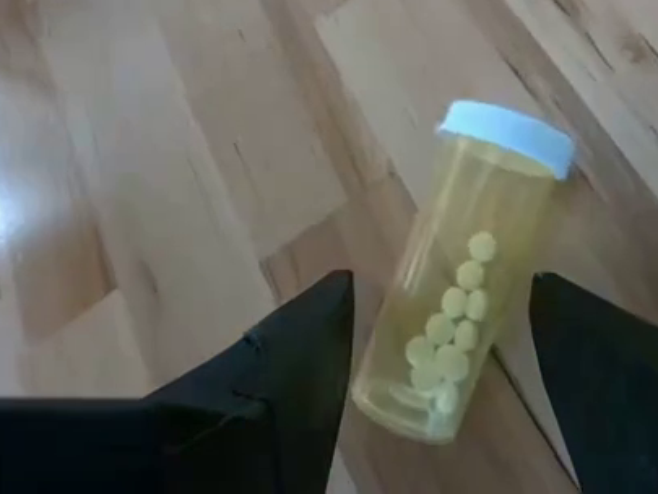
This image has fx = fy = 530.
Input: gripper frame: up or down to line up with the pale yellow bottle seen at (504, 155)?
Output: Up
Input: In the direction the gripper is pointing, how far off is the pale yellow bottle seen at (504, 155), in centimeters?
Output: 1.3 centimeters
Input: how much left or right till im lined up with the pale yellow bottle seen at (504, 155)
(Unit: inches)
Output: Right by 0.4 inches
